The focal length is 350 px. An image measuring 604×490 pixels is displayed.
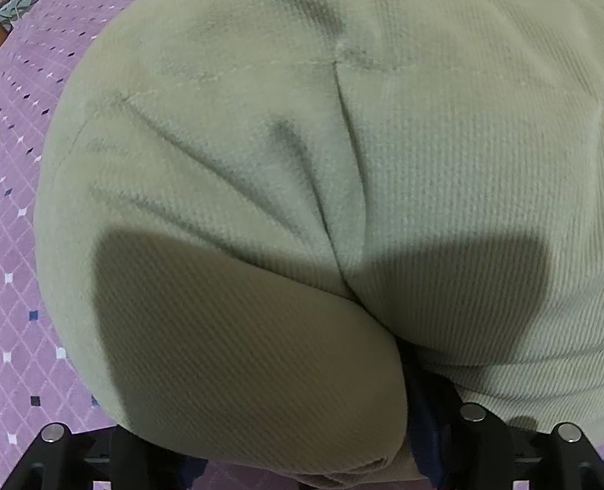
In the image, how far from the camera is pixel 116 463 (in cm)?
5.8

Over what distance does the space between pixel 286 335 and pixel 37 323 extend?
0.607 feet

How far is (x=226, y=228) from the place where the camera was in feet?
0.200

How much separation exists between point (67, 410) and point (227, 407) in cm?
14.7

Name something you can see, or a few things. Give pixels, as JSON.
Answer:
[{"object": "large khaki-green corduroy garment", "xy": [366, 183]}]

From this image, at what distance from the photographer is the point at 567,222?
0.185ft

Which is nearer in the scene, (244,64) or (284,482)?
(244,64)

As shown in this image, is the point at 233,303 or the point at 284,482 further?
the point at 284,482

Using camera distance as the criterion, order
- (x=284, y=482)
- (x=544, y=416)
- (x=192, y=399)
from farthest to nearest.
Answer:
(x=284, y=482), (x=544, y=416), (x=192, y=399)

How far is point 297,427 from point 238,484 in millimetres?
102

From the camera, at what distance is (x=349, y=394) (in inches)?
2.70

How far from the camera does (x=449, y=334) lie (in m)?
0.075

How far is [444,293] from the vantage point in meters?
0.069

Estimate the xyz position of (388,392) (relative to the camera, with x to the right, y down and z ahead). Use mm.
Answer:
(21, 35, 77)

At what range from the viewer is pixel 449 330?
0.074 meters

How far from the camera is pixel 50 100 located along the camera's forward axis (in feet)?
0.856

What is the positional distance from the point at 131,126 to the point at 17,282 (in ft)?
0.645

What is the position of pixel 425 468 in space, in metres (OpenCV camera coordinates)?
(0.033, 0.059, 0.074)
